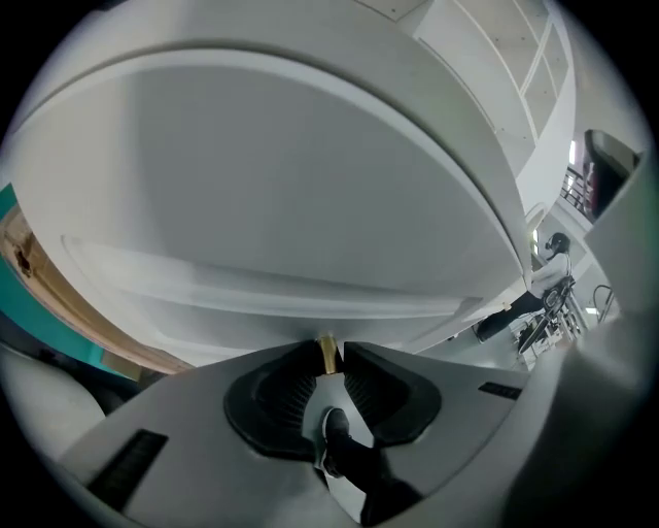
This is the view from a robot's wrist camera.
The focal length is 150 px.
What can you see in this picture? A fisheye view past dark gripper fingers shows a large smooth white panel close up, with a shoe visible below between the fingers and a person seated off to the right.
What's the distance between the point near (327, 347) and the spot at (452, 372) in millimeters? The distance is about 73mm.
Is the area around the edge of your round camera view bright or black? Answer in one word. Black
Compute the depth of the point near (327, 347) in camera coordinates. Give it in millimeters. Roughly 96mm from the viewpoint.
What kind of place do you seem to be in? You seem to be in an indoor room with white furniture and open shelving.
